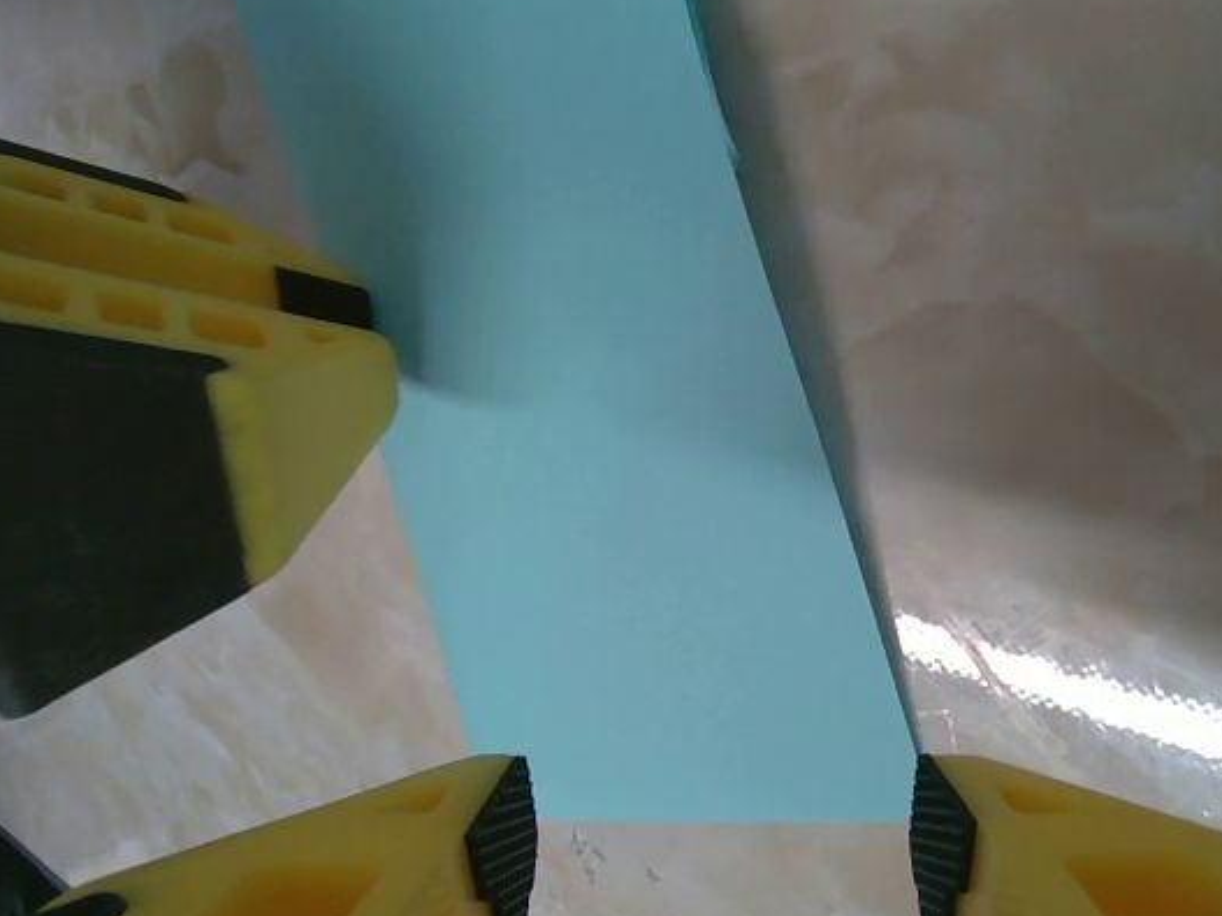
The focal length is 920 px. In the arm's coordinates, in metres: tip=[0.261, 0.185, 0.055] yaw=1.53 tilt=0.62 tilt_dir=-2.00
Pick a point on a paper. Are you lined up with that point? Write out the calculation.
Paper: pixel (604, 469)
Spot straight below the gripper: (900, 641)
Offset right in the picture ≈ -0.053 m
Offset up in the picture ≈ 0.019 m
Picture right, in the arm's axes = (cos(yaw), sin(yaw)) = (cos(1.53), sin(1.53)) = (0.041, 0.999)
Picture up, in the arm's axes = (-sin(yaw), cos(yaw)) = (-0.999, 0.041)
Move = offset right · picture right + offset up · picture up = -0.053 · (0.041, 0.999) + 0.019 · (-0.999, 0.041) = (-0.021, -0.052) m
Target = tip + move = (0.261, 0.185) + (-0.021, -0.052) = (0.240, 0.133) m
Distance to move = √((-0.021)² + (-0.052)²) = 0.056 m
Lined up (within 0.02 m)? 0.056 ≥ 0.02, so no
